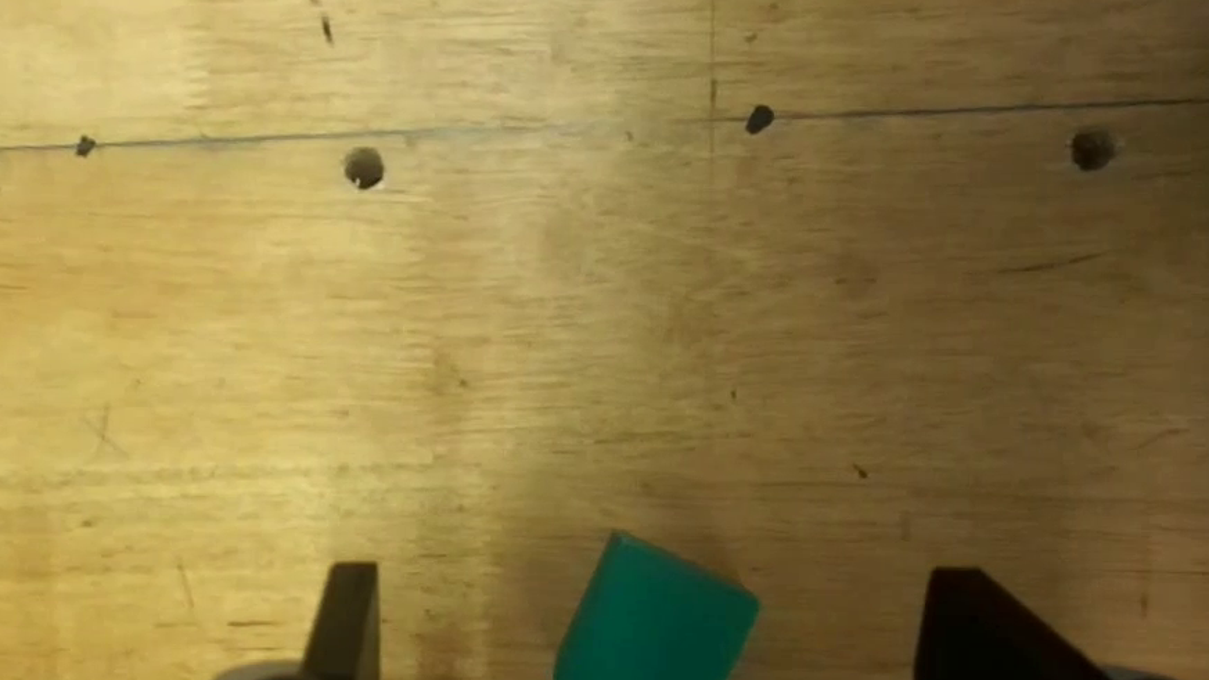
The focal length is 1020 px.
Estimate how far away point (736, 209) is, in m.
0.228
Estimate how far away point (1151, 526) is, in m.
0.219
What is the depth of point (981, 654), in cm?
14.1
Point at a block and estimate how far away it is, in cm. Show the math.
Position in the image: (655, 640)
Endpoints: (579, 605), (728, 675)
Size in the image = √((728 − 579)² + (675 − 605)²) = 165 px
Real size ≈ 3.3 cm
Distance from the camera = focal length × real size ÷ size in the image = 1020 × 3.3 ÷ 165 = 20.4 cm
